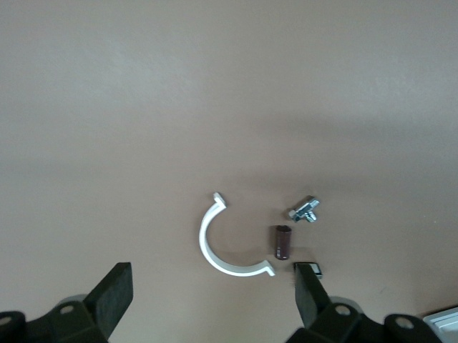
With respect to the gripper tips, the lateral displacement of the white curved clip is 10 millimeters to the right.
Looking down the gripper's axis, the fingertips are behind the white curved clip by 376 millimeters.
Centering the tool tip on the silver fitting calls for a sideways translation of 146 millimeters to the right.
